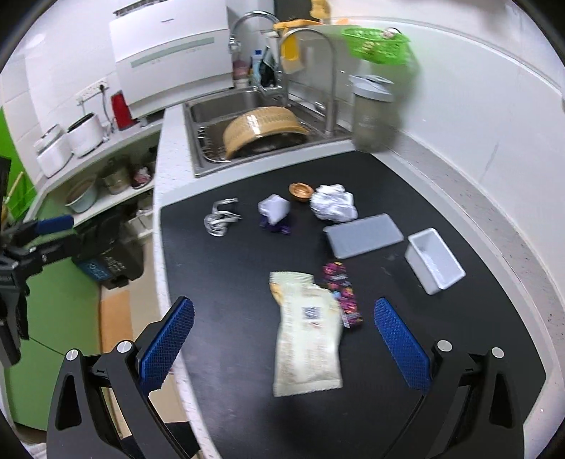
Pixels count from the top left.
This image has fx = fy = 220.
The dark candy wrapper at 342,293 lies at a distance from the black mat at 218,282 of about 14.7 centimetres.
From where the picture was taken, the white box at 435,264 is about 25.3 centimetres away.
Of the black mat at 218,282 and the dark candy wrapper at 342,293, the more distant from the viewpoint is the black mat.
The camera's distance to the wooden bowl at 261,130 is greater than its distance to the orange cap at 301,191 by 7.0 centimetres.
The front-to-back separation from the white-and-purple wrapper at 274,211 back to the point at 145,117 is 57.5 centimetres.
